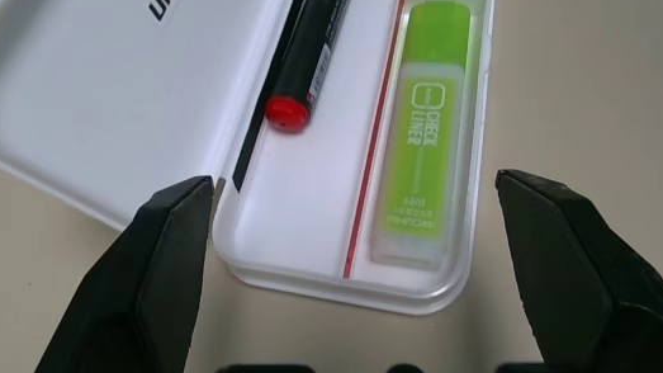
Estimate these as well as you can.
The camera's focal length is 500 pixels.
The lime-green highlighter is roughly twenty-four millimetres across.
Between the lime-green highlighter and the marker at (x=288, y=112), the lens is nearest to the lime-green highlighter.
The distance separating the lime-green highlighter at (x=415, y=194) and the marker at (x=288, y=112) is roughly sixty millimetres.
